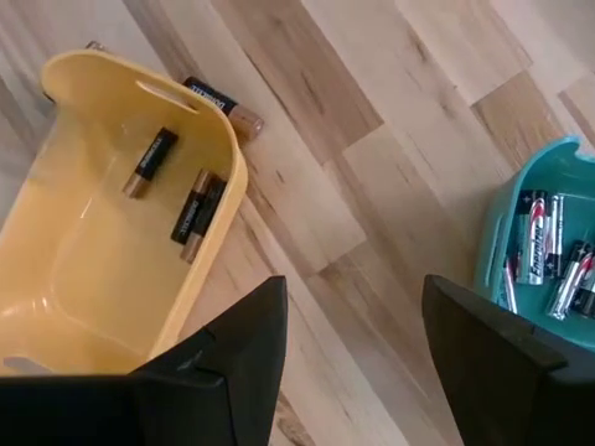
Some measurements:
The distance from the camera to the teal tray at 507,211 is 16.5 centimetres.
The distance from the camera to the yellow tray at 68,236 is 24.3 centimetres.
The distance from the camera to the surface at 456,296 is 8.7 centimetres.
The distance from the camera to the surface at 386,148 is 22.5 centimetres.
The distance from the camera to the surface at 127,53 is 24.6 centimetres.
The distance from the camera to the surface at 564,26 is 21.5 centimetres.
